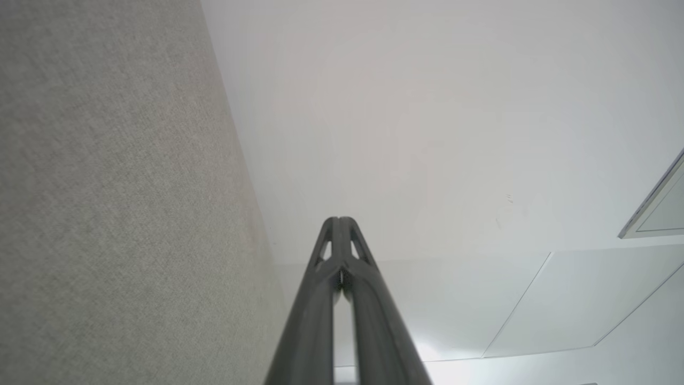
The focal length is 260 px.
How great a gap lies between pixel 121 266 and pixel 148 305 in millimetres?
37

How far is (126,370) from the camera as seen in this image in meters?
0.157

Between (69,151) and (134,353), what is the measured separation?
0.131 m

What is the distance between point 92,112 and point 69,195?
46mm

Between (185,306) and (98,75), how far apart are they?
174 mm

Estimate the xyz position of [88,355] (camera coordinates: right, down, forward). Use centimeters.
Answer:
(-13.6, 9.3, 13.3)

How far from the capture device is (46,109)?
4.53 inches

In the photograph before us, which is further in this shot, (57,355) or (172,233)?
(172,233)

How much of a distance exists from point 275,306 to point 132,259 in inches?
14.70

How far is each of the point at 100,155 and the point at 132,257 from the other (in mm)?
66

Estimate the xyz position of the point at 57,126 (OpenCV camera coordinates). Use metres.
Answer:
(-0.136, -0.028, 0.120)

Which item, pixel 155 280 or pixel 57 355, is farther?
pixel 155 280

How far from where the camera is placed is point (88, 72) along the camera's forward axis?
135 mm

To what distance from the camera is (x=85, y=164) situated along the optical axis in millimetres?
134

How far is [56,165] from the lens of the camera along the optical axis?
0.394ft

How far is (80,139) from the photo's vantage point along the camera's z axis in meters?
0.131

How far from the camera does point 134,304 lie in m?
0.163

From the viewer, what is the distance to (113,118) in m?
0.150

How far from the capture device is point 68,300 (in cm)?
12.5

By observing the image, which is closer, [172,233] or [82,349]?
[82,349]

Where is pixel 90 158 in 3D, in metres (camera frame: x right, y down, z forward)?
(-0.134, -0.014, 0.136)
